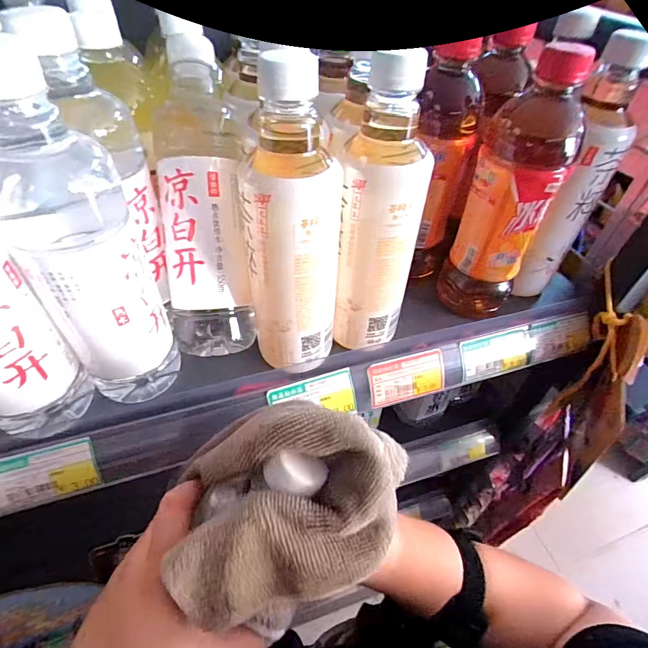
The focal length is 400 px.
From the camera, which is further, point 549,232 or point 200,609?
point 549,232

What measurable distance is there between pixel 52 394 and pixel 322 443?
0.191 metres

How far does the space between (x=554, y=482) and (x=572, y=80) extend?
1.424ft

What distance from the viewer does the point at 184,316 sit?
0.298 m

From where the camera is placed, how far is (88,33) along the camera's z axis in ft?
0.856

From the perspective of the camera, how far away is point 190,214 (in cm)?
27.5

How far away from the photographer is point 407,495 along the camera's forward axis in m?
0.811

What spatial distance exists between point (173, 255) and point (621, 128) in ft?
1.141

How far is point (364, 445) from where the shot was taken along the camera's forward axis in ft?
0.599

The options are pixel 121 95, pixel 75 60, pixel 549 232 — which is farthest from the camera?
pixel 549 232

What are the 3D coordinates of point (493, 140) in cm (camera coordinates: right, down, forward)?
(12.4, -13.5, 29.2)

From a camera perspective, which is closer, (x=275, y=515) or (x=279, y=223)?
(x=275, y=515)

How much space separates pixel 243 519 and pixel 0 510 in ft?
0.697

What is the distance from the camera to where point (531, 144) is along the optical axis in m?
0.282

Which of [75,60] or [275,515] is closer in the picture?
[275,515]

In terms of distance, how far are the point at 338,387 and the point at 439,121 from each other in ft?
0.739

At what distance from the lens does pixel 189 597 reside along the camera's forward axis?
0.620ft

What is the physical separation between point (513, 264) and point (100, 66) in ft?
1.132

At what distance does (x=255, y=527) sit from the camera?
183 mm

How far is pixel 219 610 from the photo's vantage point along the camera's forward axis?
18.9 centimetres

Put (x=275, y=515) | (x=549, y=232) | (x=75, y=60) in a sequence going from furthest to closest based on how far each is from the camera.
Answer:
1. (x=549, y=232)
2. (x=75, y=60)
3. (x=275, y=515)

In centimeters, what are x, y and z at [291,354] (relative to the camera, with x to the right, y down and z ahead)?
(-2.5, 2.4, 30.6)

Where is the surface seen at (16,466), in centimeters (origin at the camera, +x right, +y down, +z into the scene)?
(-21.2, 9.9, 27.4)
